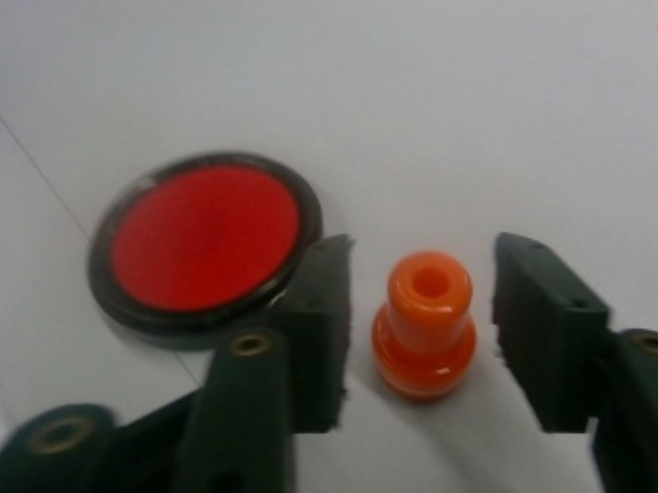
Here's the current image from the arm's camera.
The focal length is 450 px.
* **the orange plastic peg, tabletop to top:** 3.4 cm
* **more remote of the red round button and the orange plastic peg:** the red round button
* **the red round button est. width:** 5.4 cm
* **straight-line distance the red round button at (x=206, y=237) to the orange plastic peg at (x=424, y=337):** 7.5 cm
